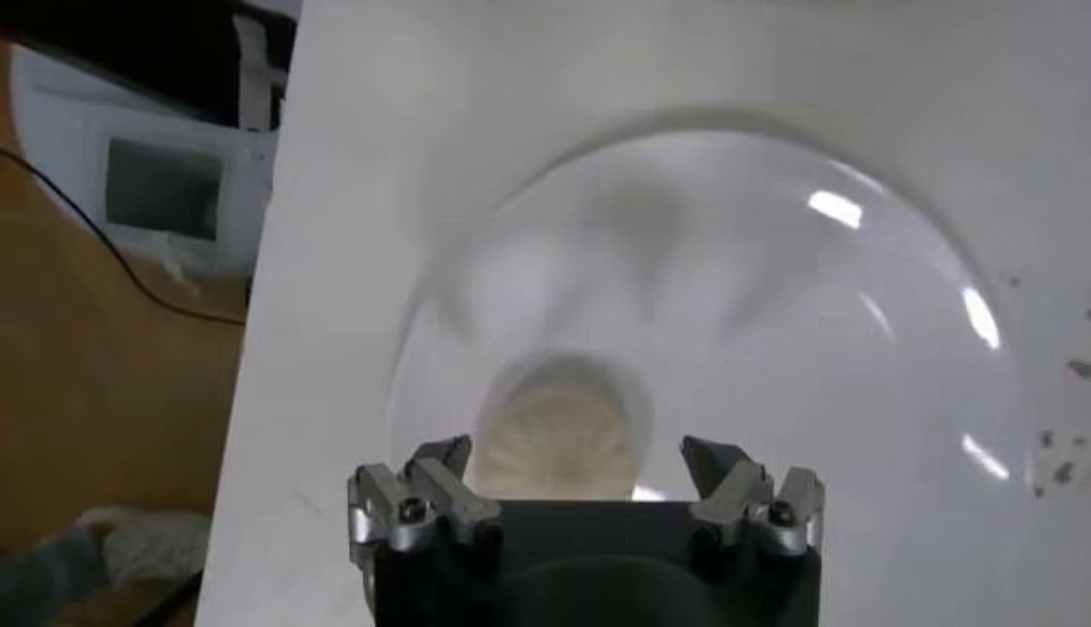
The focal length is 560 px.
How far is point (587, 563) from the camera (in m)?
0.137
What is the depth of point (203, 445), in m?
1.038
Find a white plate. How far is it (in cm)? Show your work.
Pixel: (706, 259)
Edge pixels: (455, 249), (1024, 466)
Apparent span = sqrt((1024 - 455)^2 + (466 - 249)^2) = 609 px
Real span ≈ 30.9 cm
Distance from the camera = focal length * real span / apparent span = 560 * 30.9 / 609 = 28.4 cm
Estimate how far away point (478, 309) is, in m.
0.281
